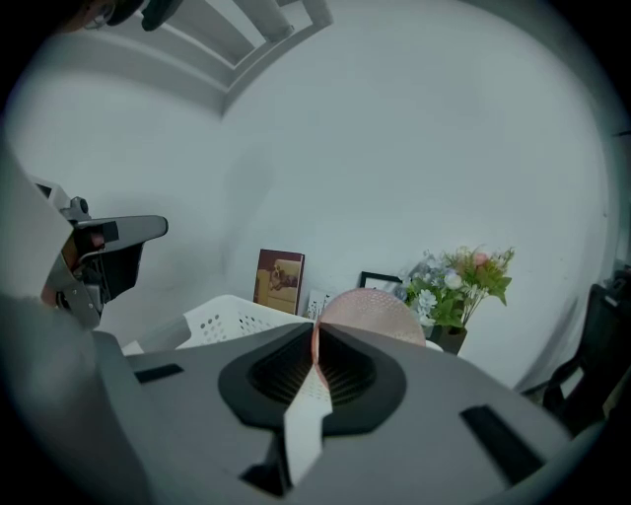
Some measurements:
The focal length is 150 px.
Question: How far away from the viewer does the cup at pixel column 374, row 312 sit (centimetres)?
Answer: Roughly 12.5 cm from the viewpoint.

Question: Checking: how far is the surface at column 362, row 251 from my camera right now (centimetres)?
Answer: The depth is 41.3 cm.

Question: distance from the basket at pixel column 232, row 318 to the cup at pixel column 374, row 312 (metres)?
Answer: Looks like 0.240 m.

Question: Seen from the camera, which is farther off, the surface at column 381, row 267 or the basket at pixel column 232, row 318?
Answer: Probably the surface at column 381, row 267.

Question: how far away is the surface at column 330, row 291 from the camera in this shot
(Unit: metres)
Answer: The camera is 0.458 m from the surface at column 330, row 291.

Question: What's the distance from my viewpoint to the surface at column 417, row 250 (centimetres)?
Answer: The camera is 36.1 cm from the surface at column 417, row 250.

